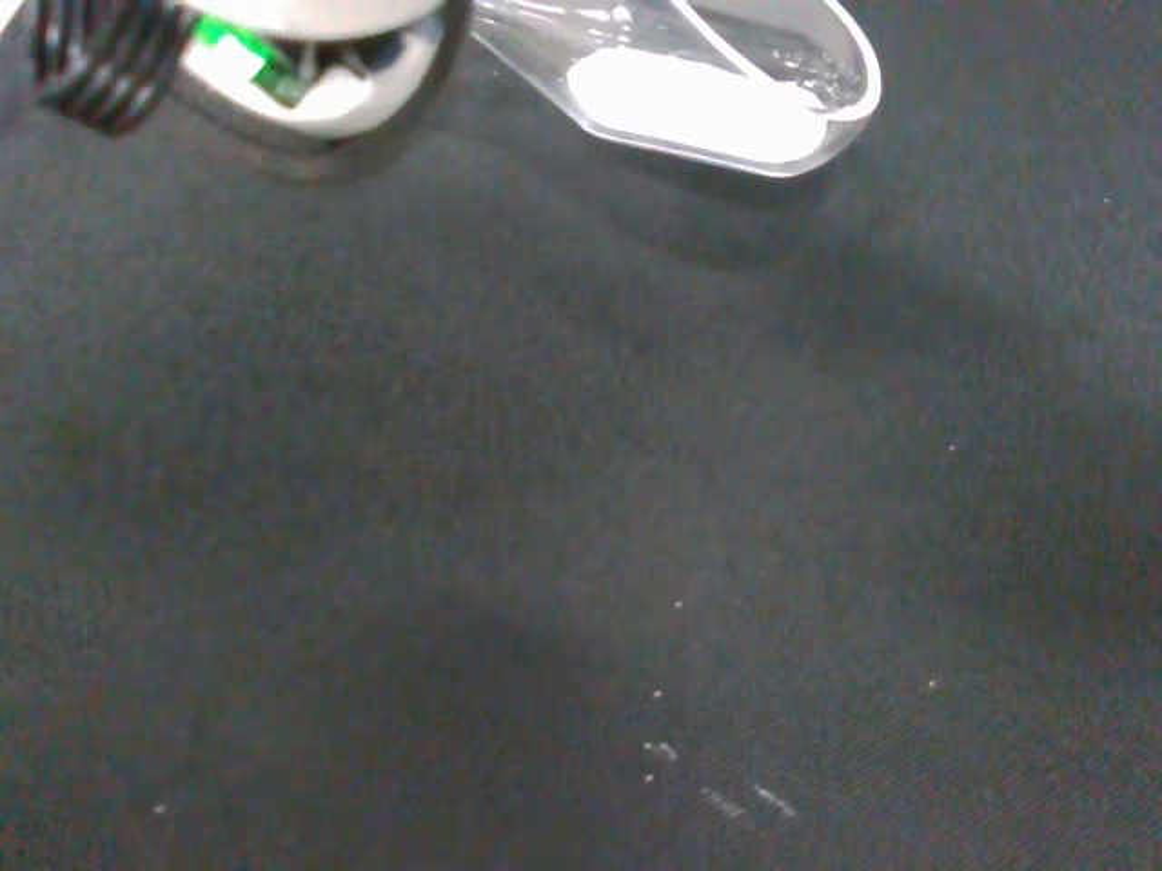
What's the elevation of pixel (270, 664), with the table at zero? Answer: About 0.00 m
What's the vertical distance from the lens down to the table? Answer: About 0.14 m
